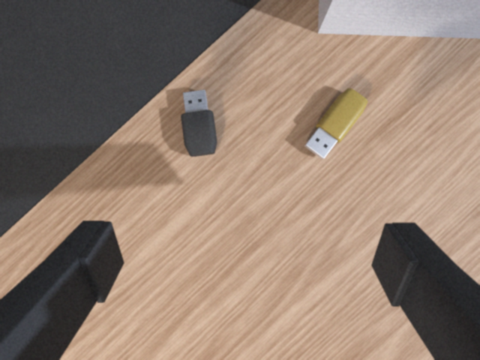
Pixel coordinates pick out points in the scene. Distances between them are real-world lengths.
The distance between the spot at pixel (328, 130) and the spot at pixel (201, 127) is 66 mm.
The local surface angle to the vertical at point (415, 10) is 0°.
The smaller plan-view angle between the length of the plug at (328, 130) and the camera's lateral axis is 52°.
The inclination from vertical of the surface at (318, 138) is 89°.
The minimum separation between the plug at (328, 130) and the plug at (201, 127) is 47 mm.
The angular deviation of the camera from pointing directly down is 3°.
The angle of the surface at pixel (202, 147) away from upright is 79°.
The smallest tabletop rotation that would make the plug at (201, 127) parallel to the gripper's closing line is 82°.
